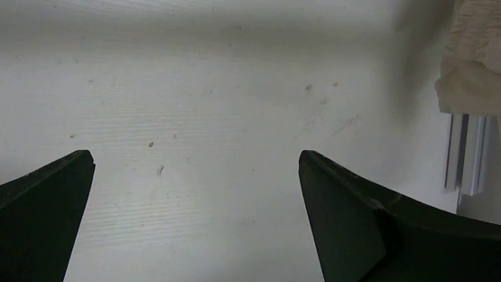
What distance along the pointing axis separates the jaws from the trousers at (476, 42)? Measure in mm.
261
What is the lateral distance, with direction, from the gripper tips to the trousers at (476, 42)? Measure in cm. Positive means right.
+32.9
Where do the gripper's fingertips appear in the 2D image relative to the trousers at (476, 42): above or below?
below
